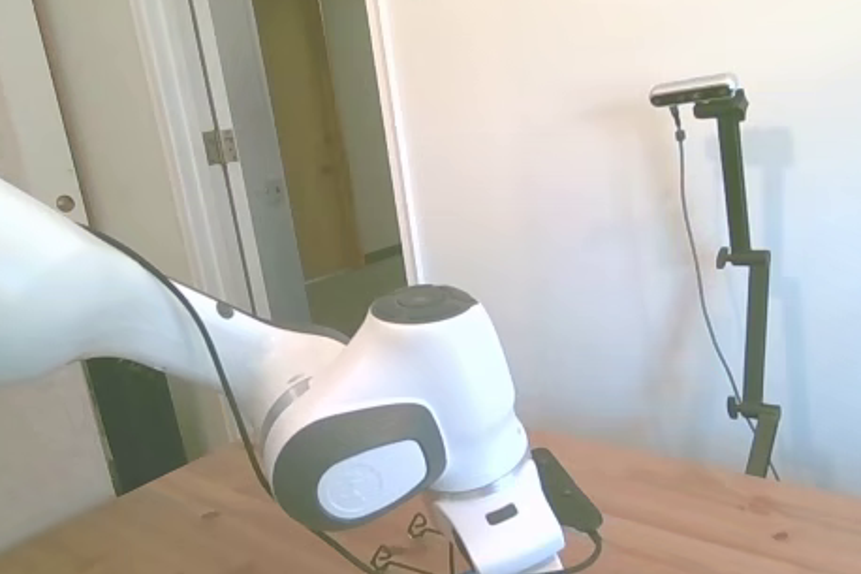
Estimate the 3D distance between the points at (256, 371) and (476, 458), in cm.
17.6
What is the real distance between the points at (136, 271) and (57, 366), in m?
0.08
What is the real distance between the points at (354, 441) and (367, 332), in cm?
7.2
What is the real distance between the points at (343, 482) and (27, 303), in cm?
20.1
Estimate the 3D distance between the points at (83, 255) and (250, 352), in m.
0.16
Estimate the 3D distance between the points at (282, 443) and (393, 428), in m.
0.07
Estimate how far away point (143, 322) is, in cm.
48.5
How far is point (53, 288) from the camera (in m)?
0.38
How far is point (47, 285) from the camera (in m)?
0.37
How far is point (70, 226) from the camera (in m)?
0.41
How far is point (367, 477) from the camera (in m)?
0.46
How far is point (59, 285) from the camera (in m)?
0.38
